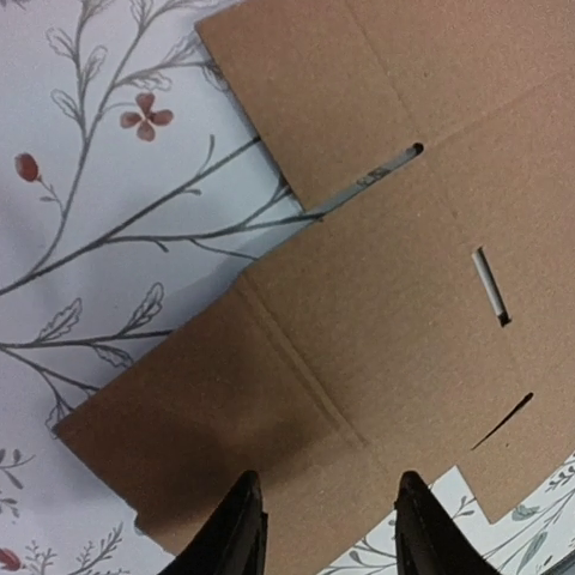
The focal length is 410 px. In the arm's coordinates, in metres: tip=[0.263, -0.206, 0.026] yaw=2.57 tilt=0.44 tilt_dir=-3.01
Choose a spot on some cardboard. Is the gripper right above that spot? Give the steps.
Cardboard: pixel (358, 359)
Where the gripper would land: (308, 453)
Error right in the picture ≈ 0.016 m
Error up in the picture ≈ 0.027 m
Picture right, in the arm's axes = (cos(yaw), sin(yaw)) = (cos(2.57), sin(2.57)) = (-0.841, 0.541)
Picture up, in the arm's axes = (-sin(yaw), cos(yaw)) = (-0.541, -0.841)
Move = error right × picture right + error up × picture up = 0.016 × (-0.841, 0.541) + 0.027 × (-0.541, -0.841) = (-0.028, -0.014) m
Goal = tip + move = (0.263, -0.206) + (-0.028, -0.014) = (0.235, -0.220) m
Length of the move = √((-0.028)² + (-0.014)²) = 0.031 m
Lined up (within 0.02 m)? 0.031 ≥ 0.02, so no
